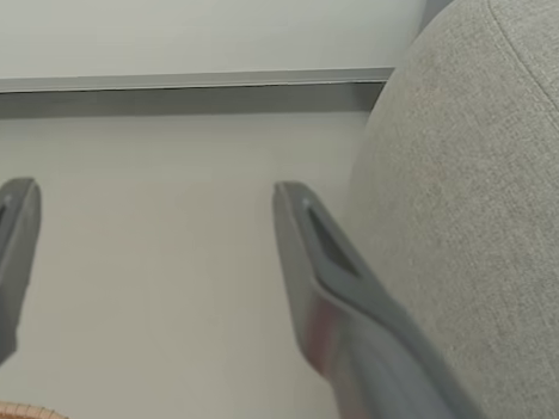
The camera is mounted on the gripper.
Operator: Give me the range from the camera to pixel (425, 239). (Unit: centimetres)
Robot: 30.9
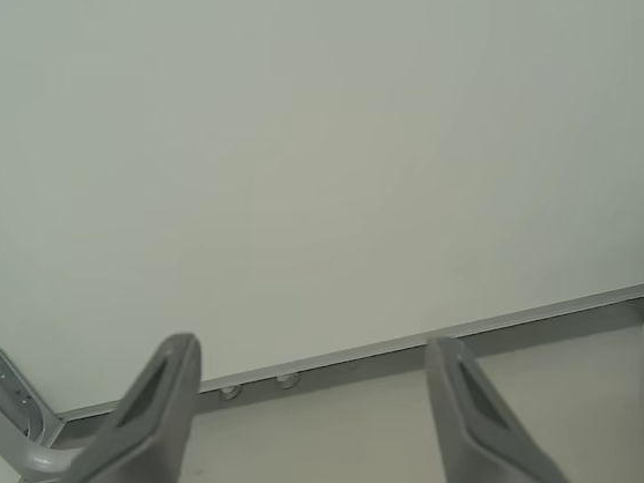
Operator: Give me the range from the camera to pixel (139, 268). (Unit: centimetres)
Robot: 70.0
